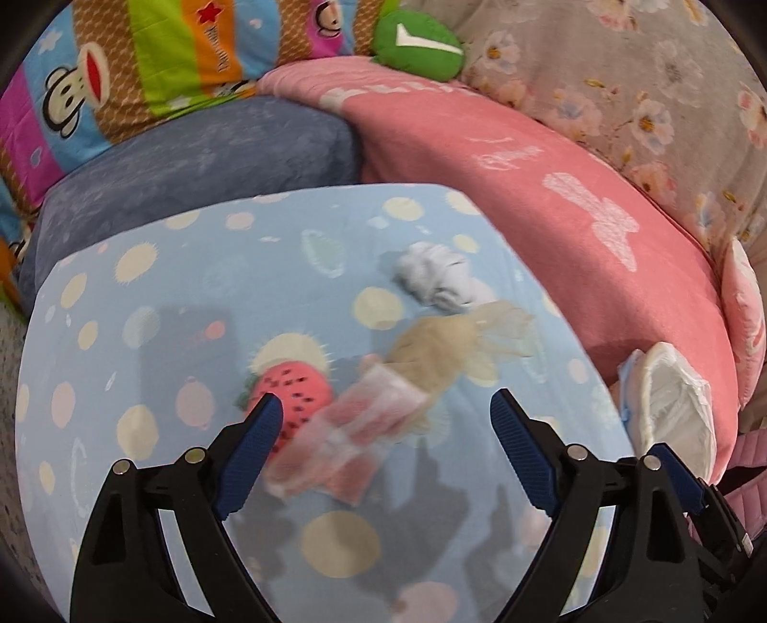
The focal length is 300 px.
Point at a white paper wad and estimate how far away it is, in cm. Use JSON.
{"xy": [436, 278], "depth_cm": 24.8}
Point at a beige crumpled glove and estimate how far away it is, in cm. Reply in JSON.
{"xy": [456, 350], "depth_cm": 19.2}
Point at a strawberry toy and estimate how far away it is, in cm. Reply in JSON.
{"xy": [297, 398], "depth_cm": 17.1}
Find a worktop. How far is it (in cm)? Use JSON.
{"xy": [144, 269], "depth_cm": 24.0}
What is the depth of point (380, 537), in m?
0.15
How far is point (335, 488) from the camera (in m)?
0.17
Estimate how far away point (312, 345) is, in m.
0.23
